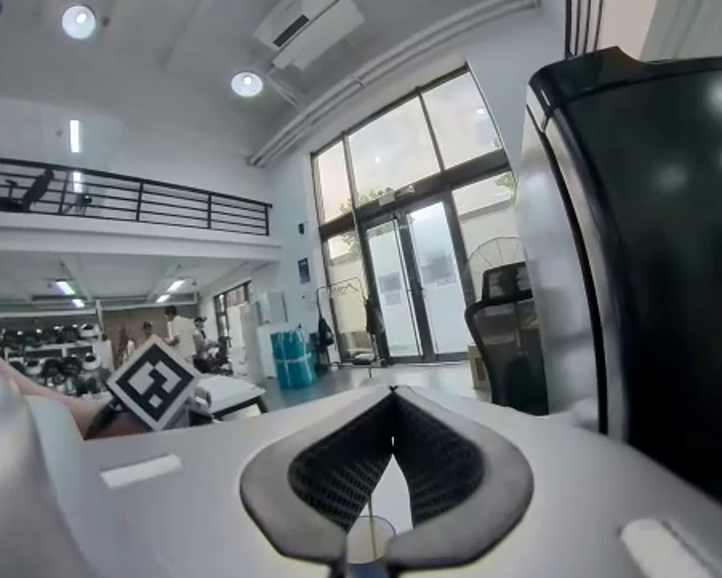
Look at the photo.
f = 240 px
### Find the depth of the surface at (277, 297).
~513.1 centimetres

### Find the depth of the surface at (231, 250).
~456.9 centimetres

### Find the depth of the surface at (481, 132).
~273.4 centimetres

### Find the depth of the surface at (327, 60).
~345.2 centimetres

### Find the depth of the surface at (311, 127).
~421.8 centimetres

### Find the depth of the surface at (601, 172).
~8.0 centimetres

